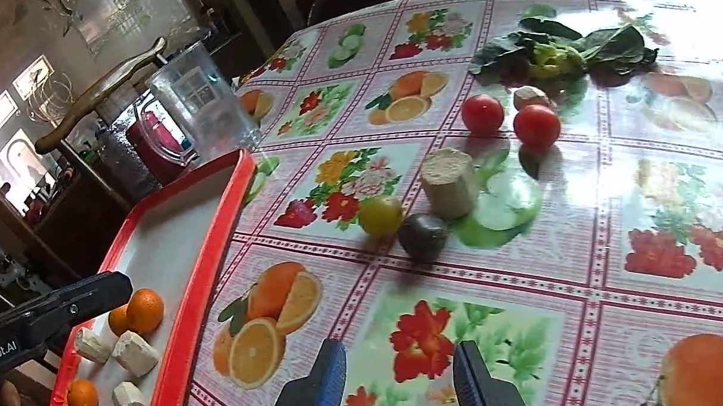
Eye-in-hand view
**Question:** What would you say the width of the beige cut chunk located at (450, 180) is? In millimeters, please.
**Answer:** 32 mm

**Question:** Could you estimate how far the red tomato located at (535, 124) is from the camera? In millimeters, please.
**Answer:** 214 mm

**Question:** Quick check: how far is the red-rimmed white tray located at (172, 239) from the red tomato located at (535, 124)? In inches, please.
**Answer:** 14.1 in

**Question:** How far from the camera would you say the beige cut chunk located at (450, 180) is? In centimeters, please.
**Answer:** 20.1 cm

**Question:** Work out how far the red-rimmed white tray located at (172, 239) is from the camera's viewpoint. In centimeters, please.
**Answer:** 33.8 cm

